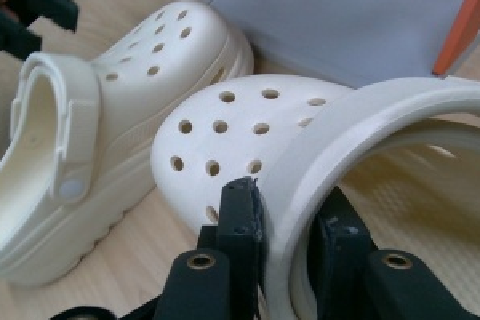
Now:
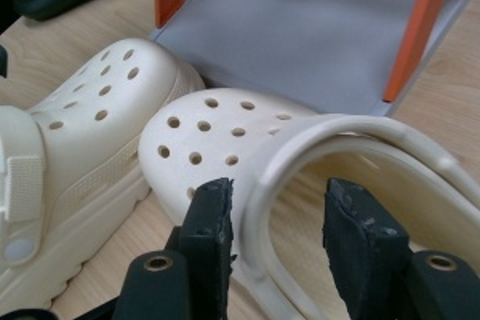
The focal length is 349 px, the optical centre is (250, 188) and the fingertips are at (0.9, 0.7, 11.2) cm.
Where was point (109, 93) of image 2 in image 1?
[162, 50]
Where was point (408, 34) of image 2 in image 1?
[465, 7]
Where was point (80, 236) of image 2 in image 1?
[125, 185]
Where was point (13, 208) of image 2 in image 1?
[70, 149]
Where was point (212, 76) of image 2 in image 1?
[259, 43]
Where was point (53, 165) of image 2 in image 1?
[107, 114]
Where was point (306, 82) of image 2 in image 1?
[353, 53]
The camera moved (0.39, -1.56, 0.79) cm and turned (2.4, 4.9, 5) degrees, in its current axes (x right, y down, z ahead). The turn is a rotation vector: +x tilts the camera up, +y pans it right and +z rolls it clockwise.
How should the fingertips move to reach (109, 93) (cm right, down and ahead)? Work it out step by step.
Match in image 1: (162, 50)
Lens distortion: small
Corrected for the turn = (162, 50) rotated by (-2.4, -4.9, -5) degrees = (120, 73)
Parallax in y = 73 − 93 = -20 px
Pixels from centre = 73 − 188 = -115 px
Depth = (focal length × move down − pixels from centre × move ahead) / parallax = (349 × (-1.56) − (-115) × 0.79) / (-20) = (-544.44 − (-90.85)) / (-20) = -453.59 / (-20) = 22.7 cm
Right of the camera = (x − centre x) × depth / focal length = (109 − 250) × 22.7 / 349 = -9.2 cm
Down from the camera = (y − centre y) × depth / focal length = (93 − 188) × 22.7 / 349 = -6.2 cm
From the fingertips = (right, down, depth) − fingertips = (-9.2, -6.2, 22.7) − (0.9, 0.7, 11.2) = (-10.1, -6.9, 11.5) cm
Would closing now pinch that exact spot? no
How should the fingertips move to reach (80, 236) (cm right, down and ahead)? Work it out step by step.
Match in image 1: (125, 185)
Lens distortion: small
Corrected for the turn = (125, 185) rotated by (-2.4, -4.9, -5) degrees = (91, 212)
Parallax in y = 212 − 236 = -24 px
Pixels from centre = 212 − 188 = 24 px
Depth = (focal length × move down − pixels from centre × move ahead) / parallax = (349 × (-1.56) − 24 × 0.79) / (-24) = (-544.44 − 18.96) / (-24) = -563.4 / (-24) = 23.5 cm
Right of the camera = (x − centre x) × depth / focal length = (80 − 250) × 23.5 / 349 = -11.4 cm
Down from the camera = (y − centre y) × depth / focal length = (236 − 188) × 23.5 / 349 = 3.2 cm
From the fingertips = (right, down, depth) − fingertips = (-11.4, 3.2, 23.5) − (0.9, 0.7, 11.2) = (-12.3, 2.5, 12.3) cm
Would closing now pinch that exact spot? no
